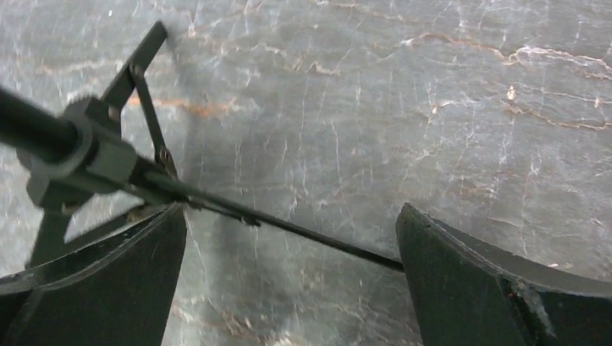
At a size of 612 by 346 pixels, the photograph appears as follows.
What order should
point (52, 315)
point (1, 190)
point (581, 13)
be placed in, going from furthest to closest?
point (1, 190)
point (581, 13)
point (52, 315)

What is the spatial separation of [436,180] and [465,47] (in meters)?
0.07

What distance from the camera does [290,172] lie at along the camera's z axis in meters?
0.17

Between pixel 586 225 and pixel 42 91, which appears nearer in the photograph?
pixel 586 225

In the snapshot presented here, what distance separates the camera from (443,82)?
0.17 meters

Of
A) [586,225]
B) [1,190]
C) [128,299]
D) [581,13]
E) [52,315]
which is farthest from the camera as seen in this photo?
[1,190]

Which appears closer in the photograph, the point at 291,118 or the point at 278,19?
the point at 291,118

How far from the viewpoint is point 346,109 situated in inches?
6.98

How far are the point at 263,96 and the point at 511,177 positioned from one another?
0.394 feet

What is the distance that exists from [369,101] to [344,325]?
101mm

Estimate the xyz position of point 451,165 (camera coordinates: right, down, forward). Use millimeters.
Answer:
(63, -3, 159)

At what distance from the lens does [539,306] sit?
2.54 inches

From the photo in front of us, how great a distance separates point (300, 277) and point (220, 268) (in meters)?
0.04

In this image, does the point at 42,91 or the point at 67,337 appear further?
the point at 42,91

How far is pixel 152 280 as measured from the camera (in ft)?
0.37

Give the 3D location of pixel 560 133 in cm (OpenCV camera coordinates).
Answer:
(10.6, -1.7, 15.5)

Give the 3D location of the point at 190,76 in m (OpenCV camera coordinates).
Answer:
(-0.065, -0.054, 0.203)

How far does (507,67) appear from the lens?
6.61 inches

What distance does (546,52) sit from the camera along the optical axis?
16.6 centimetres

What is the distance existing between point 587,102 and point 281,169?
0.441 ft

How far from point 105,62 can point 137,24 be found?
1.23 inches

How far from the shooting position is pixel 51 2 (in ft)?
0.81

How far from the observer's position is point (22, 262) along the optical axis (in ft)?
0.61
